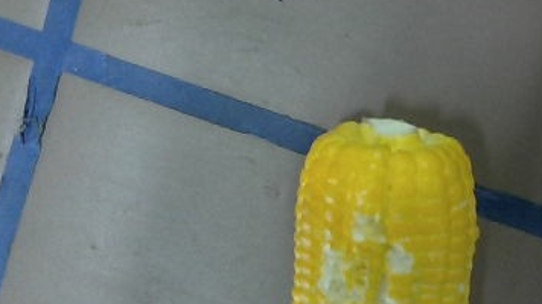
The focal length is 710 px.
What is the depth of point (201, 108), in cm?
22.8
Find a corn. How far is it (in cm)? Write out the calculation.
Pixel: (382, 285)
Opposite edges: (292, 283), (471, 291)
Size in the image = √((471 - 292)² + (291 - 283)²) = 179 px
Real size ≈ 5.0 cm
Depth = focal length · real size / size in the image = 710 · 5.0 / 179 = 19.8 cm
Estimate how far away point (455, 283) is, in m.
0.188
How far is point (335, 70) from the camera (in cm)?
22.3
